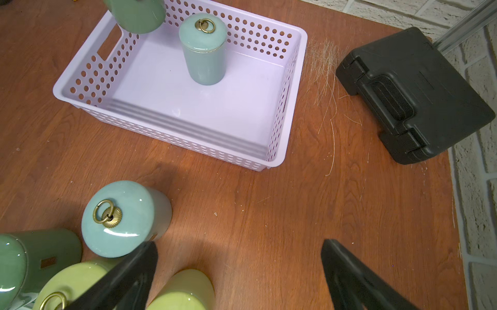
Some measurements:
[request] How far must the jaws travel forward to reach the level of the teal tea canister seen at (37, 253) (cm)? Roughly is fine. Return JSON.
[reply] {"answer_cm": 6}
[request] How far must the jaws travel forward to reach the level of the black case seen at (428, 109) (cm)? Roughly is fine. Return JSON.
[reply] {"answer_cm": 25}
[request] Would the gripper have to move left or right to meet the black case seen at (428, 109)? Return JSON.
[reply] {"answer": "right"}
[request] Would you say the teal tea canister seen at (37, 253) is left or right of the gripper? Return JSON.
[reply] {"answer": "left"}
